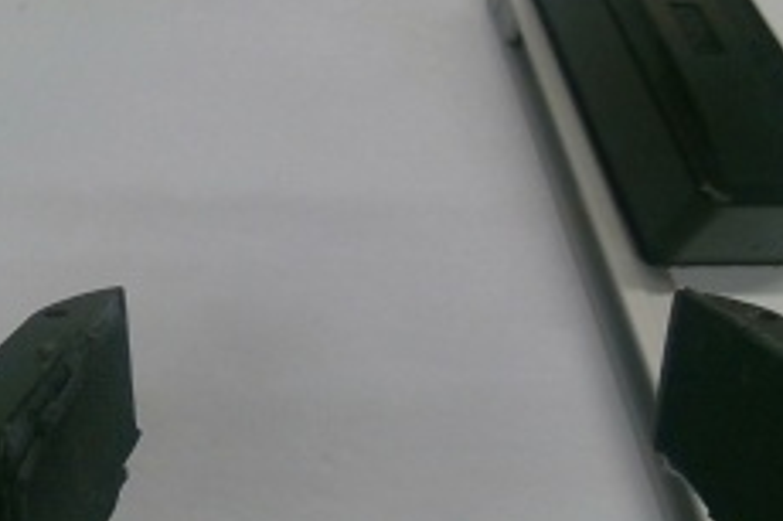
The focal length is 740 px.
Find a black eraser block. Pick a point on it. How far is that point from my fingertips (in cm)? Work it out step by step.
Where the fingertips would meet: at (386, 336), depth ≈ 11.2 cm
Black eraser block: at (733, 171), depth ≈ 17.6 cm
Ahead = object depth - fingertip depth = 17.6 - 11.2 = 6.4 cm
Right of the fingertips ≈ 8.9 cm
Down from the fingertips ≈ -3.8 cm
Straight-line distance = sqrt(ahead^2 + right^2 + down^2) = sqrt(6.4^2 + 8.9^2 + (-3.8)^2) = 11.6 cm
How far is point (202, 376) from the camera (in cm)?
16.8
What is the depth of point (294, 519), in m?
0.154
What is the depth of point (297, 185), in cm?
20.2
